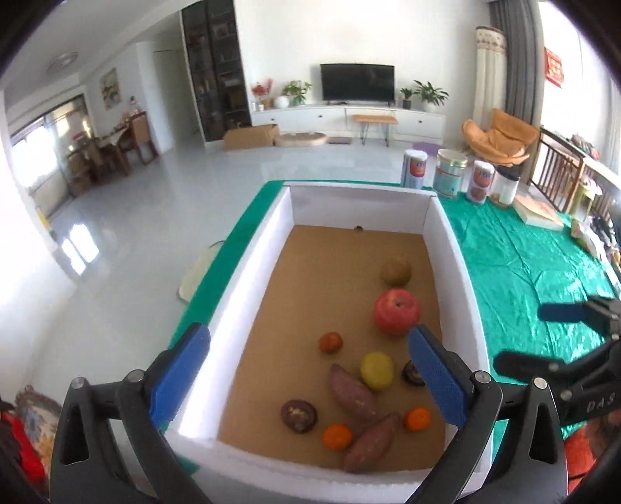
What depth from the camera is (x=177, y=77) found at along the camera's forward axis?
110.86 inches

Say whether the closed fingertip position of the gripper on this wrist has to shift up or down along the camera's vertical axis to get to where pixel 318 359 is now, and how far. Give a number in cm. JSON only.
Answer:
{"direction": "down", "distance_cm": 10.0}

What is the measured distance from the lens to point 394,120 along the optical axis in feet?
7.145

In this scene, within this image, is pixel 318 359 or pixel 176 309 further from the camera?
pixel 176 309

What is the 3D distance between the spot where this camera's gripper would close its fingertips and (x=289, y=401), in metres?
0.175

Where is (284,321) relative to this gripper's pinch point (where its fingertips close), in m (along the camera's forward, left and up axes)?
(0.209, 0.034, -0.059)

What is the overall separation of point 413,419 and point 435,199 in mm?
367

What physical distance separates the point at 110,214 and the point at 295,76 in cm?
273.8

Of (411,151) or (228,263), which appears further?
(411,151)

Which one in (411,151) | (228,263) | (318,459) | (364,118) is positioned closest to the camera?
(318,459)

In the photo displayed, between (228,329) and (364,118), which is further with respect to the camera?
(364,118)

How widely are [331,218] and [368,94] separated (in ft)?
8.786

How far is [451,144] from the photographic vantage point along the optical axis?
2366 millimetres

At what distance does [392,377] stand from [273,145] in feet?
9.219

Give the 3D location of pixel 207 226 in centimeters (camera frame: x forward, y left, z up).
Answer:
(158.1, 70.7, 21.5)

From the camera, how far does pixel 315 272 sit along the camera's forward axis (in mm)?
406

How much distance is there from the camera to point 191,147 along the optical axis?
10.494 ft

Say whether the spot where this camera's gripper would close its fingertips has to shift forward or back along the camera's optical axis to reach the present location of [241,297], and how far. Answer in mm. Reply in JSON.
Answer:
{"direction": "forward", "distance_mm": 163}

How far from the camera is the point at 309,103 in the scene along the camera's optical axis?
254.1 cm

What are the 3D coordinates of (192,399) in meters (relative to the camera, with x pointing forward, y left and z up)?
(0.187, 0.115, -0.143)

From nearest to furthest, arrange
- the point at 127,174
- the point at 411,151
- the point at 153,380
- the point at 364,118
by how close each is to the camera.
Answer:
1. the point at 153,380
2. the point at 411,151
3. the point at 364,118
4. the point at 127,174

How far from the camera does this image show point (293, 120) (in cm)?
257.4

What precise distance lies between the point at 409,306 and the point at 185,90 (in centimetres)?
473.7

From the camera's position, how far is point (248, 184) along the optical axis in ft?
6.391

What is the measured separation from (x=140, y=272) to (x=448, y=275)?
1665 mm

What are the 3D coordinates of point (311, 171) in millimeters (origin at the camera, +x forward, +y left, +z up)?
(1978, -27, 730)

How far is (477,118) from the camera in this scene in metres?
1.947
